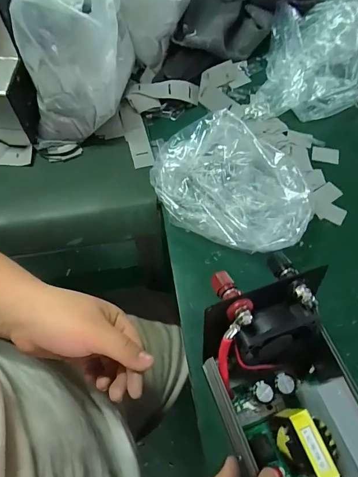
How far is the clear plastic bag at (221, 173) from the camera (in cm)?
36.6
